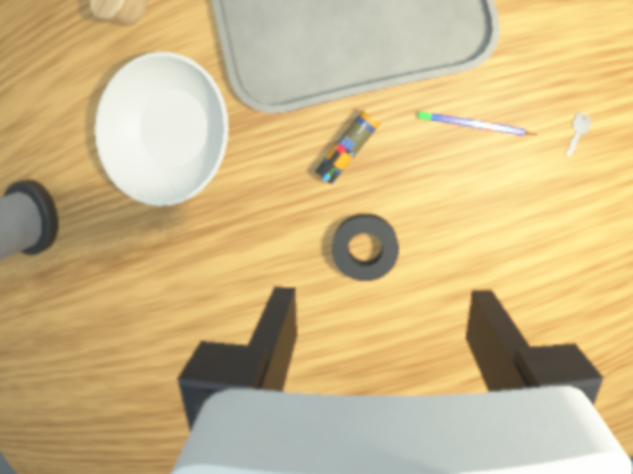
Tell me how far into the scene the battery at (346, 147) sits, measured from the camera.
14.2 inches.

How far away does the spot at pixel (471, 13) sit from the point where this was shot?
13.0 inches.

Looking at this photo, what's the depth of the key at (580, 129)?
13.6 inches.

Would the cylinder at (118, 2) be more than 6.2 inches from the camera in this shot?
Yes.

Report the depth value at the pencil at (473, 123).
14.0 inches.

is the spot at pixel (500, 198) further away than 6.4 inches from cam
Yes.

